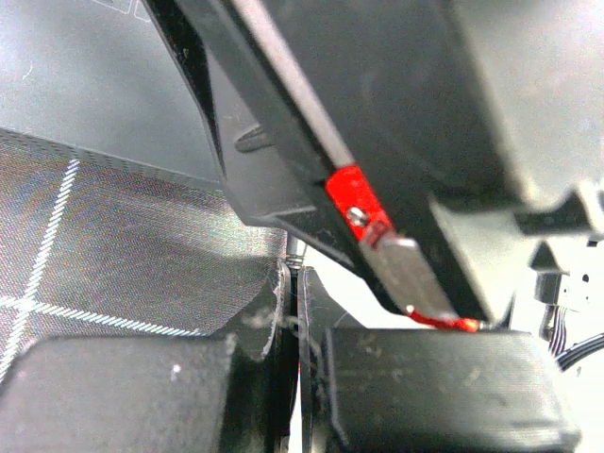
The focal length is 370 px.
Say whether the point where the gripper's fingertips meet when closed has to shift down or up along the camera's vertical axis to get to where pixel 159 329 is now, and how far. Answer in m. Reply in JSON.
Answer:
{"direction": "down", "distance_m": 0.019}

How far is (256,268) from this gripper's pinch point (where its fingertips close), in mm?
16

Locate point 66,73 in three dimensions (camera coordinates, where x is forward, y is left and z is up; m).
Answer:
(0.104, 0.067, 0.044)

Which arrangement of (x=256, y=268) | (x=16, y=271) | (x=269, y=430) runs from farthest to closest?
(x=256, y=268) > (x=16, y=271) > (x=269, y=430)

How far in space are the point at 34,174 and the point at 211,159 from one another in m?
0.06

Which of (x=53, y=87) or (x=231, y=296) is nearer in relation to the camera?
(x=53, y=87)

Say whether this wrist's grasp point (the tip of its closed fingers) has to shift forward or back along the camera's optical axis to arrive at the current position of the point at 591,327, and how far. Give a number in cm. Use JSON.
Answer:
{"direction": "forward", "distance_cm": 7.4}

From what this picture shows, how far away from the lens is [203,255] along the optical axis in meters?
0.14

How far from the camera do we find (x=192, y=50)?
0.237ft

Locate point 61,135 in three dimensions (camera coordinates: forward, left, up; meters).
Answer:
(0.104, 0.068, 0.026)

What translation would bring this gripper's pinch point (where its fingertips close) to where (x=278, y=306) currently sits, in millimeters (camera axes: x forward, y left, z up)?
(-47, 3, -3)

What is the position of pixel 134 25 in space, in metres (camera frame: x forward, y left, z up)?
(0.111, 0.051, 0.062)

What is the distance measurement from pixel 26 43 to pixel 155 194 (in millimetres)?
56

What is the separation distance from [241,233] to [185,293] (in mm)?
31

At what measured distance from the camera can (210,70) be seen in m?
0.08

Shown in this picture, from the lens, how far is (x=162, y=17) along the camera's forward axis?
0.216 feet

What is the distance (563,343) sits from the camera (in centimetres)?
21.3

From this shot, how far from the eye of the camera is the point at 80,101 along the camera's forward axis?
105mm

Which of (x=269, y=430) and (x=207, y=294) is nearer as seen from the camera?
(x=269, y=430)

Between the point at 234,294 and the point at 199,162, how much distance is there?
2.19 inches

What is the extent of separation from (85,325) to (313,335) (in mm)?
91

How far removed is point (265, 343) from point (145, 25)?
0.10 meters

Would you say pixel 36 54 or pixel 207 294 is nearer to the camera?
pixel 36 54

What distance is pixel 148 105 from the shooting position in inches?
4.42

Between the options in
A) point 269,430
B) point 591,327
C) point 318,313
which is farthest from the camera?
point 591,327

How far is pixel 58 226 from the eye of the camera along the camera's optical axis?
12.4cm

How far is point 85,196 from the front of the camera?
127 mm
